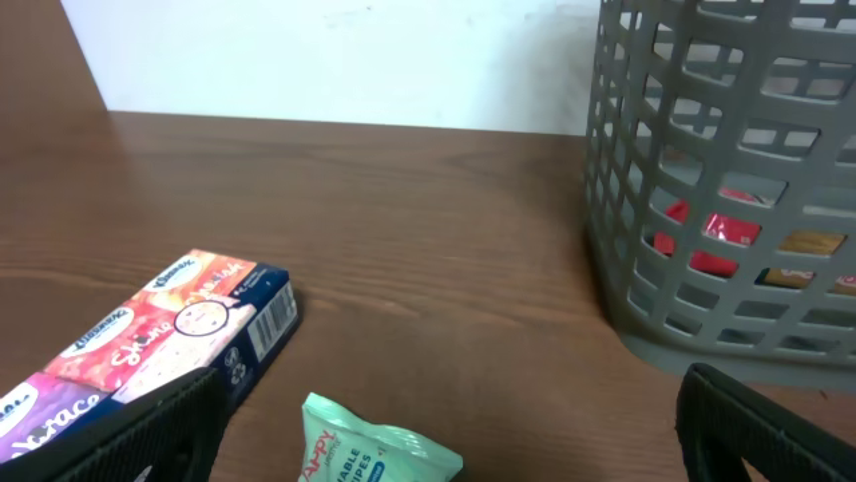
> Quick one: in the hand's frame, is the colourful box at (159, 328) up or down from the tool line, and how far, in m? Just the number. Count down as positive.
0.071
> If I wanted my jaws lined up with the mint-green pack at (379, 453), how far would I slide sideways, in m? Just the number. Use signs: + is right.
-0.024
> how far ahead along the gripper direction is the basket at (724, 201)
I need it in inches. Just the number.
4.1
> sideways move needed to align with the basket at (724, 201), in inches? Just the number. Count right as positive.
5.1
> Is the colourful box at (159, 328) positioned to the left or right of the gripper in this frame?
left
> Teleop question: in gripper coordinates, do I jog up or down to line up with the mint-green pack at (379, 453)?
down
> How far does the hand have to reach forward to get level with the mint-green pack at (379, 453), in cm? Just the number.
6.8
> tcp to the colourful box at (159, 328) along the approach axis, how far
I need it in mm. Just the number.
115
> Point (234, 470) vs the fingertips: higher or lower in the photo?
lower
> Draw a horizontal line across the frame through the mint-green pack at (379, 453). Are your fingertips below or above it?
above
